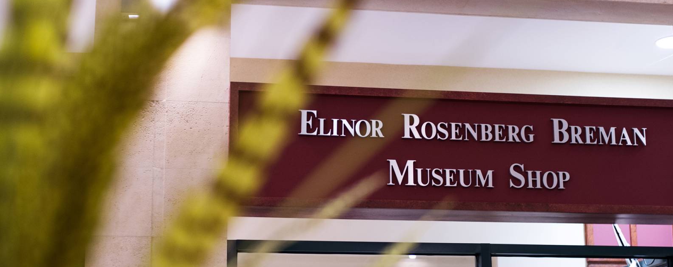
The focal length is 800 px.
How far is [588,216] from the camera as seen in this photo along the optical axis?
4.47 metres

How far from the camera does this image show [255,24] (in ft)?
19.0

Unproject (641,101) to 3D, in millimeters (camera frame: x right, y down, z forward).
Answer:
(1738, -183, 4549)

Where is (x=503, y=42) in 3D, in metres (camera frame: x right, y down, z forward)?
(1.36, -0.74, 6.52)

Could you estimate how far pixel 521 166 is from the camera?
437 cm

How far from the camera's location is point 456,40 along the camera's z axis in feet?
21.1

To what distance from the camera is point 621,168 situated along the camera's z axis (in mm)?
4445

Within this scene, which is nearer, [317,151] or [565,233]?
[317,151]

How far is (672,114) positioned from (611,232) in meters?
3.15

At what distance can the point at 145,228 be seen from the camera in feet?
13.5

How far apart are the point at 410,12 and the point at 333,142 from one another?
1.80m

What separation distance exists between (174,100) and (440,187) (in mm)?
1503

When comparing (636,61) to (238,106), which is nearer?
(238,106)

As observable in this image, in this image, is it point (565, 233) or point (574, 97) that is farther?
point (565, 233)

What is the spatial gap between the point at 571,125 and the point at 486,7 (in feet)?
2.78

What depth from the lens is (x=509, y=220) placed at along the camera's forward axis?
456cm

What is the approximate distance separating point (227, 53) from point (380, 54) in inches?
99.5

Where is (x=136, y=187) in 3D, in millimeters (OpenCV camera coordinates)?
(-1029, 277, 4127)

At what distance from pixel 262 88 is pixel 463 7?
1.32 metres

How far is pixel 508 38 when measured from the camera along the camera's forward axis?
633cm

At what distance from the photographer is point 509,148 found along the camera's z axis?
14.4 feet
